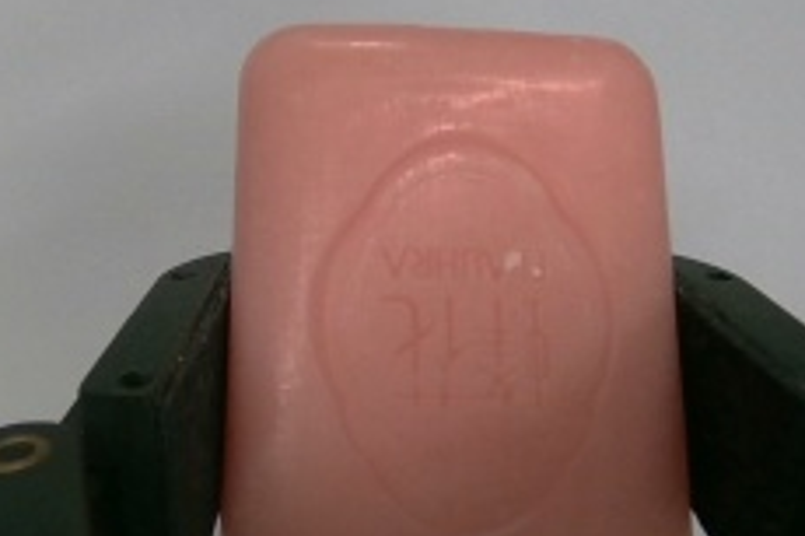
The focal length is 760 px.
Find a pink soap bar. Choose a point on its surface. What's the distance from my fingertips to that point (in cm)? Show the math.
Where the fingertips would meet: pixel (425, 317), depth ≈ 11.4 cm
Pink soap bar: pixel (456, 506), depth ≈ 7.8 cm
Ahead = object depth - fingertip depth = 7.8 - 11.4 = -3.6 cm
Right of the fingertips ≈ 0.0 cm
Down from the fingertips ≈ 1.7 cm
Total distance = √(ahead² + right² + down²) = √((-3.6)² + 0.0² + 1.7²) = 4.0 cm
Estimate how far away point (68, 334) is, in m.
0.172
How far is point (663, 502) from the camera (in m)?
0.081
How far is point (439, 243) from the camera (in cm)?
8.2
